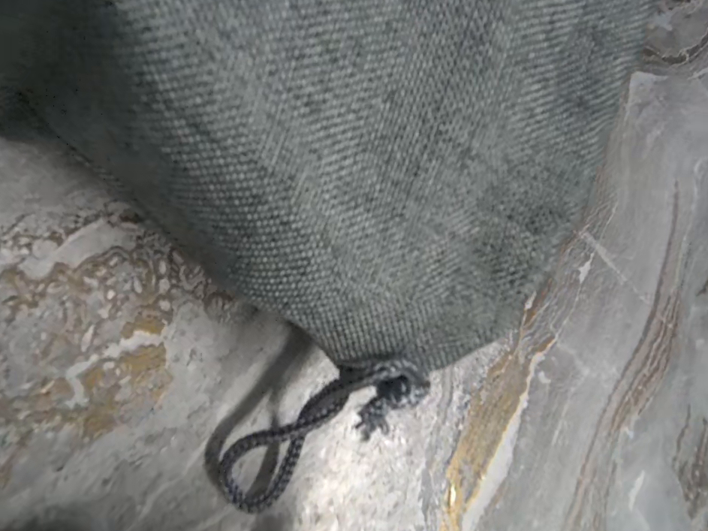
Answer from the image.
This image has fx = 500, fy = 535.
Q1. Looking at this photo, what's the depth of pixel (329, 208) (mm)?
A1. 88 mm

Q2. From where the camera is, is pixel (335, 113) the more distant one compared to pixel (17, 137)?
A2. no

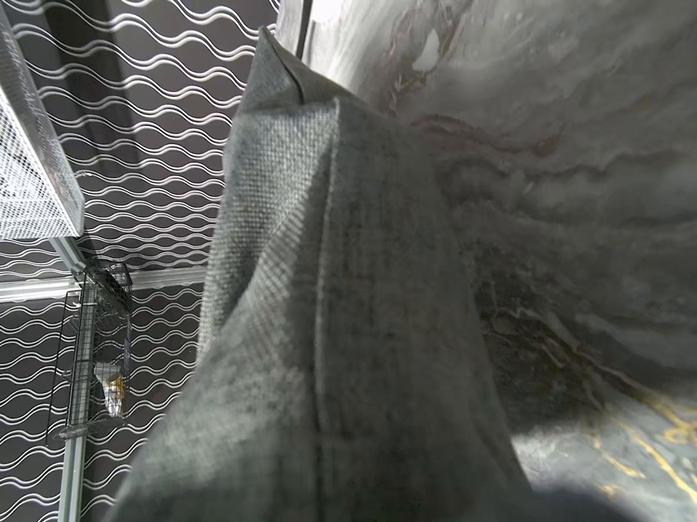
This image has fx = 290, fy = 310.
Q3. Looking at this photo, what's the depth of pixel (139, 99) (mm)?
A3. 469 mm

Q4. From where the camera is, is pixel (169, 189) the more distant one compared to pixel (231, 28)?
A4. yes

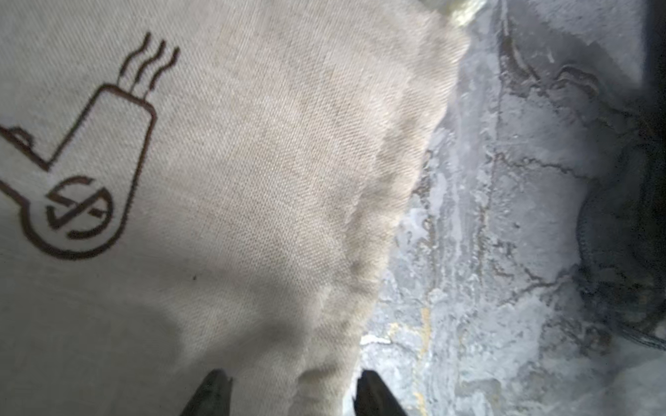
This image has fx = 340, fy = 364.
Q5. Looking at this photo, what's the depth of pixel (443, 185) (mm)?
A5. 152 mm

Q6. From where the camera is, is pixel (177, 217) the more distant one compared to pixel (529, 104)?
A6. no

